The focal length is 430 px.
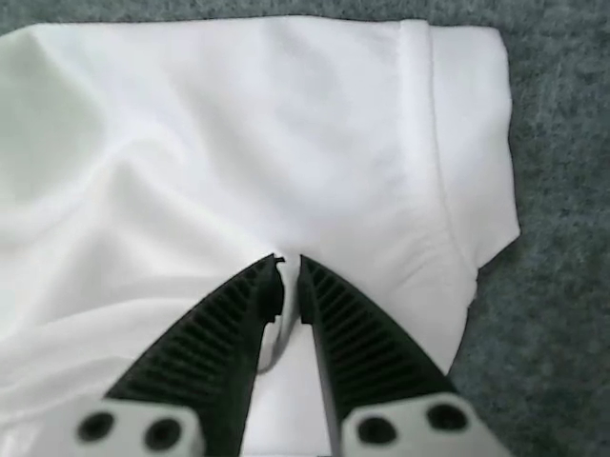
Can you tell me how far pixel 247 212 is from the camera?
0.151 m

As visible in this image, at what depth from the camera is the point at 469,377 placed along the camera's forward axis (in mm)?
176

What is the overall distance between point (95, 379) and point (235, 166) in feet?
0.302

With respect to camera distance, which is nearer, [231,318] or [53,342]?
[231,318]

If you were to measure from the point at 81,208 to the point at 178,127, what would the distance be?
0.149 ft

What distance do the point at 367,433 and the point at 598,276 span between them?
0.467 feet

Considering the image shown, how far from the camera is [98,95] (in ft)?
0.508

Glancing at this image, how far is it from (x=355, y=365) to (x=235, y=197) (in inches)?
3.12

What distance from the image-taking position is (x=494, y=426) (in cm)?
17.7

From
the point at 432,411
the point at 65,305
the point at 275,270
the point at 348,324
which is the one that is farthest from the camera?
the point at 65,305

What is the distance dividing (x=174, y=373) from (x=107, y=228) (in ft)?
0.272

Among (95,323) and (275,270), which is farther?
(95,323)

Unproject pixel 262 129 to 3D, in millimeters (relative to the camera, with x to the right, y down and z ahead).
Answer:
(-12, -32, 151)

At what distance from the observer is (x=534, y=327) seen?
0.173 meters

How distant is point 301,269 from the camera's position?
133 millimetres

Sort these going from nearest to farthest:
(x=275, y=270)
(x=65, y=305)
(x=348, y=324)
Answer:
(x=348, y=324) < (x=275, y=270) < (x=65, y=305)

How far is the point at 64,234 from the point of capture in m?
0.155

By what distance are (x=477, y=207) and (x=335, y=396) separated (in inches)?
3.65

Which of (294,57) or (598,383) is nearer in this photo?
(294,57)

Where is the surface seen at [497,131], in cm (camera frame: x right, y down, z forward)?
(6.8, -3.1, 14.7)

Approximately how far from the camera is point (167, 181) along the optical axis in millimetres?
153

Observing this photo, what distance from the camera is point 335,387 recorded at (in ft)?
0.285

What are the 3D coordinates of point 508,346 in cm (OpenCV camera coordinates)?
(8.4, 5.0, 17.4)
